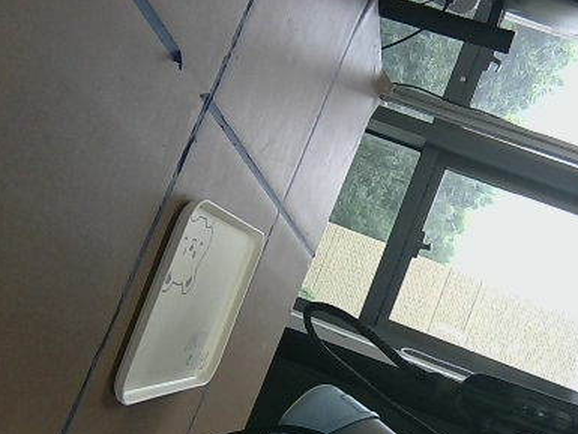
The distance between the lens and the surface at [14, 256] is 47.4 centimetres.
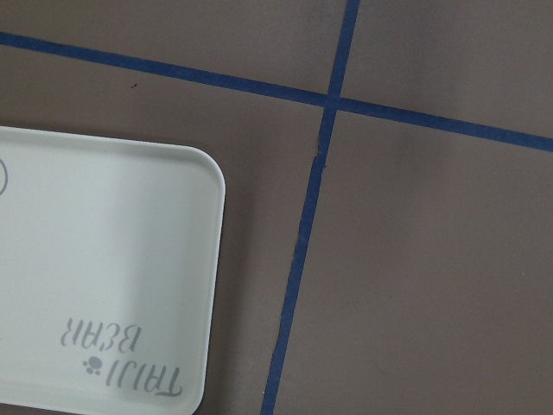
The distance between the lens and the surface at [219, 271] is 32.6 centimetres.
